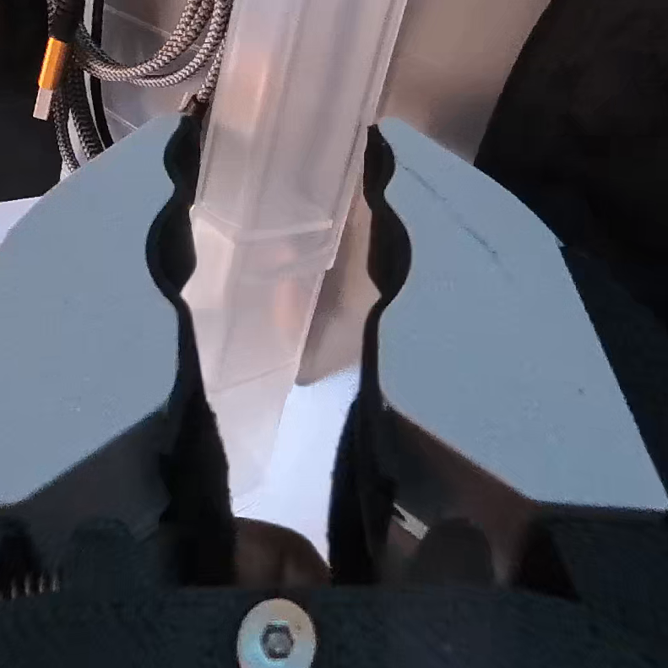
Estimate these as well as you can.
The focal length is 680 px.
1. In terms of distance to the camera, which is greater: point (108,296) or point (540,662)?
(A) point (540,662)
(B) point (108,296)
B
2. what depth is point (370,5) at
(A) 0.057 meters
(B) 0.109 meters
B
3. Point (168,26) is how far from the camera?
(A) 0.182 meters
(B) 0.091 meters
A
